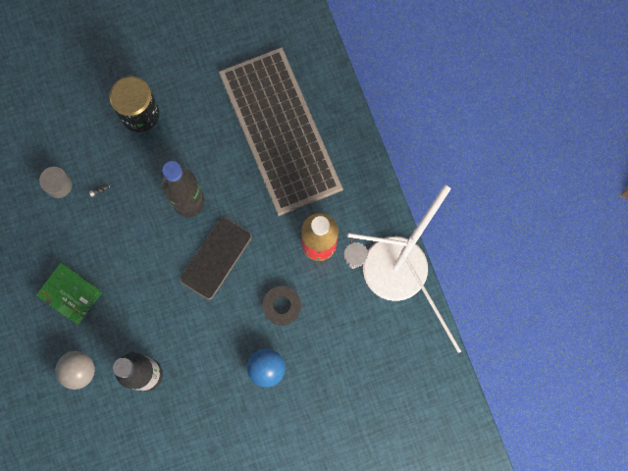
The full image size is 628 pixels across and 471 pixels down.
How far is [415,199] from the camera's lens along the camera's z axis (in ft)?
9.065

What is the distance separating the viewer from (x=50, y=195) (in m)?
1.797

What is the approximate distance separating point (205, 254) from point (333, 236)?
0.864 feet

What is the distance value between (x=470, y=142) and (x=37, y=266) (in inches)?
56.46

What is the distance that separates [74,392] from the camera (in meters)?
1.736

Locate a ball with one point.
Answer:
[75,370]

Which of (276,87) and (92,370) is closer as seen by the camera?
(92,370)

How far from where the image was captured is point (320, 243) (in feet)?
5.418

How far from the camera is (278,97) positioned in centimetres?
182.9

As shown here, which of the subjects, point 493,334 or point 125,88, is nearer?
point 125,88

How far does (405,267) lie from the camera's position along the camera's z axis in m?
1.770

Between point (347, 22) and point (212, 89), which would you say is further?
point (347, 22)

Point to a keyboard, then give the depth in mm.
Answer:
[281, 131], 1816 mm

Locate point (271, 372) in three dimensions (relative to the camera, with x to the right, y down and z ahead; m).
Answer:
(-0.074, 0.237, 1.682)

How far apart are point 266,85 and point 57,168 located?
1.362 feet

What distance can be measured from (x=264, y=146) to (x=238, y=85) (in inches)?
5.06

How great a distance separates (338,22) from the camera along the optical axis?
9.390ft

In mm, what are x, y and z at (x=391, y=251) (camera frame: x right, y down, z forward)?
(141, 30, 1775)

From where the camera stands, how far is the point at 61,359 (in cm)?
169.3
